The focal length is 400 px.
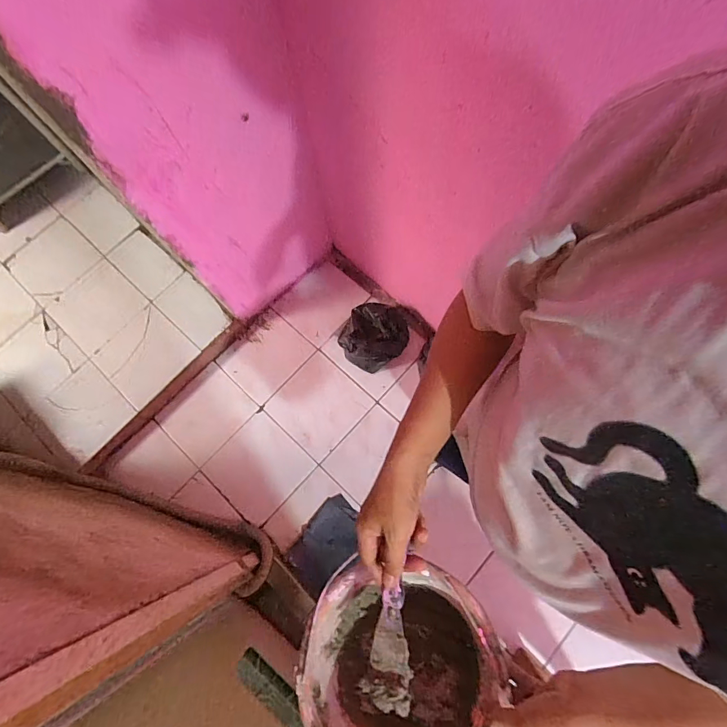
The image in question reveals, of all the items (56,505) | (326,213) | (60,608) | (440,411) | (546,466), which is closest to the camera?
(546,466)

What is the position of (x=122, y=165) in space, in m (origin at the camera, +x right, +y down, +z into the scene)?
(-0.497, -0.408, 0.831)

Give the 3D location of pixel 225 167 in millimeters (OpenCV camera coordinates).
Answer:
(-349, -496, 1023)

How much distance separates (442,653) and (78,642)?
518 millimetres

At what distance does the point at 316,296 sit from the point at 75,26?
101.5 cm

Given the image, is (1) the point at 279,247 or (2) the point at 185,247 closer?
(2) the point at 185,247

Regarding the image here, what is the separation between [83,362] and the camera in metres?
1.468

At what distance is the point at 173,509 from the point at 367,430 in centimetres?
70.2

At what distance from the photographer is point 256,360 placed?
1524 millimetres

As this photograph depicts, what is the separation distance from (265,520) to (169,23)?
4.178 feet

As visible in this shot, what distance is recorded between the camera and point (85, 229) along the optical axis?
1.652 metres

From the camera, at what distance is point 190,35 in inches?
26.96

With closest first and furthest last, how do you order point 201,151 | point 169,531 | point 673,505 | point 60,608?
point 673,505, point 60,608, point 201,151, point 169,531

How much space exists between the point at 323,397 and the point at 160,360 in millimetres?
610

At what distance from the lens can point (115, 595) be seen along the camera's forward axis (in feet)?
2.388

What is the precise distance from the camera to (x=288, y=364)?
4.977 ft

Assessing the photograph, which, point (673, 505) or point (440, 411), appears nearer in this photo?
point (673, 505)

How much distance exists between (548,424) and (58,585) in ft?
2.768

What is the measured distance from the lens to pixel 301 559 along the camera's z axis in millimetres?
1295

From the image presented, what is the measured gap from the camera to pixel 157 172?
2.975 feet

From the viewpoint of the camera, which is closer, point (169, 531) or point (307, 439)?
point (169, 531)

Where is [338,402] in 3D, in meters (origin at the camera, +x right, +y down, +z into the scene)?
(-0.090, 0.139, 1.456)

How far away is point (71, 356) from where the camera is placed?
1476 mm
